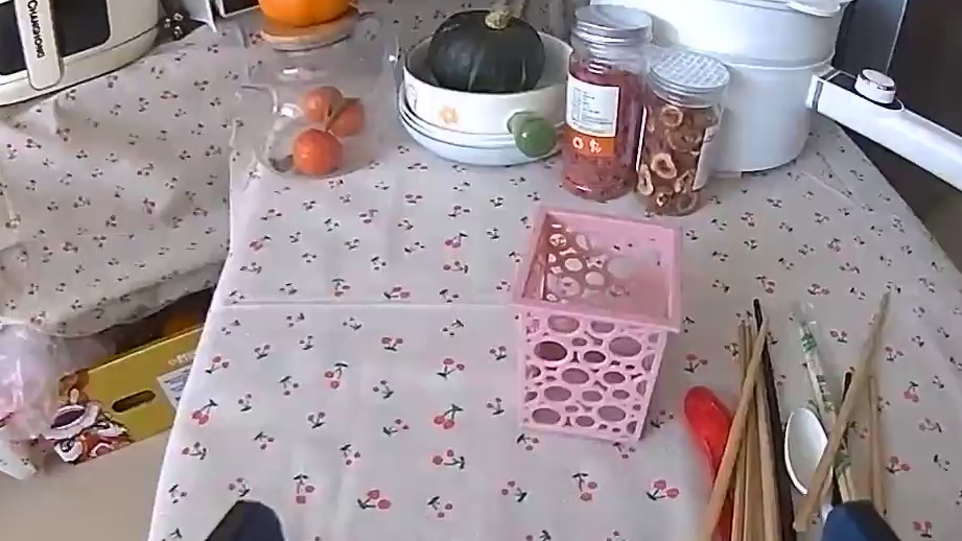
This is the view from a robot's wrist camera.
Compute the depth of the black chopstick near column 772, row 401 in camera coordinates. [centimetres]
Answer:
37.0 centimetres
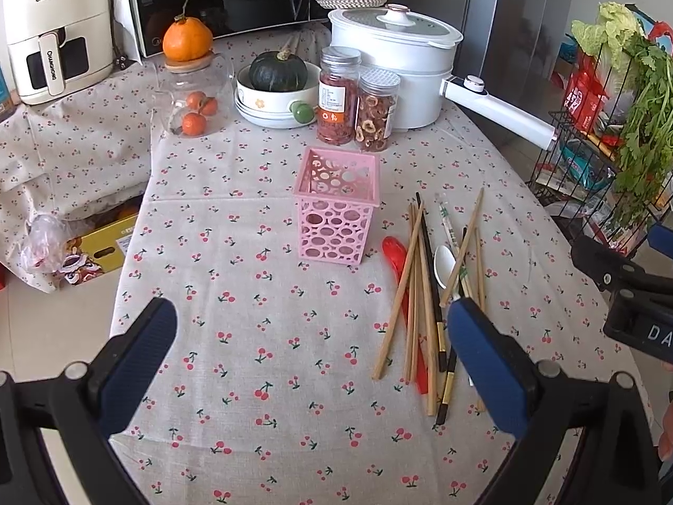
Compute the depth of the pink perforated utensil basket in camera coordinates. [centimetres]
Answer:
35.5 centimetres
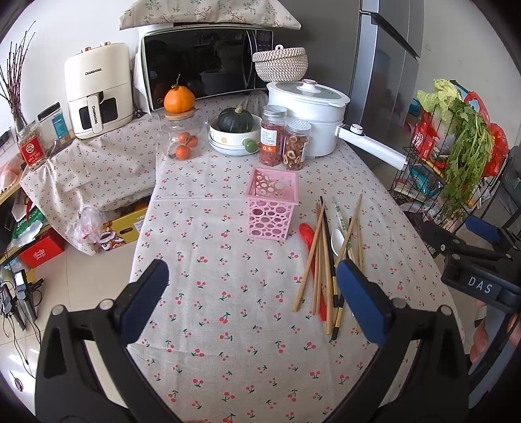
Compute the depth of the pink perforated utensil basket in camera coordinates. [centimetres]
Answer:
27.5 centimetres
